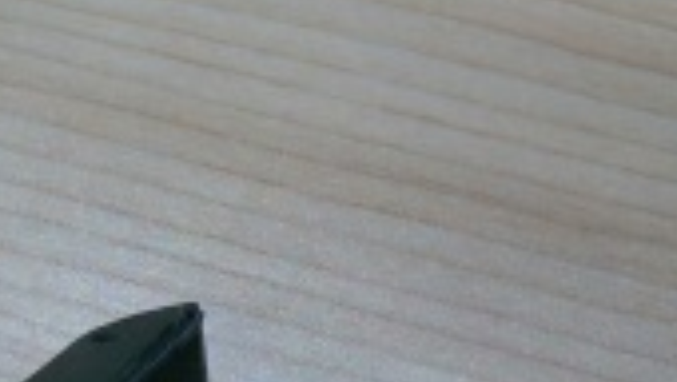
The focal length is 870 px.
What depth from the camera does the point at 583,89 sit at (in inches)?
5.01

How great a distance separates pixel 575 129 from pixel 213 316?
57 millimetres

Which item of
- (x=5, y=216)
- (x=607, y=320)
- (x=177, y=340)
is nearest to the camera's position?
(x=177, y=340)

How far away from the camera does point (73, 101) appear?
0.141m

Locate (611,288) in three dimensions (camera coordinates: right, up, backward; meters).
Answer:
(0.036, -0.013, -0.109)

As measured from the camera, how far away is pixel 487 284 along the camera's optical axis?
11.3cm

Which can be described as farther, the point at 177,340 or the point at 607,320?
the point at 607,320

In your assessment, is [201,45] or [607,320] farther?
[201,45]

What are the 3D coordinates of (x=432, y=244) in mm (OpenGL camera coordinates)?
(13, -7, -117)

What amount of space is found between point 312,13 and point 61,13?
40 millimetres

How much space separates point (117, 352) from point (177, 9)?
81 mm

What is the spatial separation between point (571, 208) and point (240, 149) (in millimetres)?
48

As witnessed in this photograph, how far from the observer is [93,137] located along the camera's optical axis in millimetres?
136

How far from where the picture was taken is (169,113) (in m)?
0.137

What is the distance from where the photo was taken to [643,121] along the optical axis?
0.402ft

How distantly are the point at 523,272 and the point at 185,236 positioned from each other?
4.7 centimetres

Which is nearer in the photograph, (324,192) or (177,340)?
(177,340)

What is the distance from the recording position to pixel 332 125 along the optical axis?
0.430 feet

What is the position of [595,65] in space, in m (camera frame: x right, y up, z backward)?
(0.039, 0.019, -0.129)

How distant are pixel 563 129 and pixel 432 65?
2.3 centimetres

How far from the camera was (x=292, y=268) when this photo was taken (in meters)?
0.119

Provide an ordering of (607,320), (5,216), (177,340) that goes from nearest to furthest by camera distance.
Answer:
(177,340) → (607,320) → (5,216)

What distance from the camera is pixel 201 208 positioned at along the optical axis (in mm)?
127
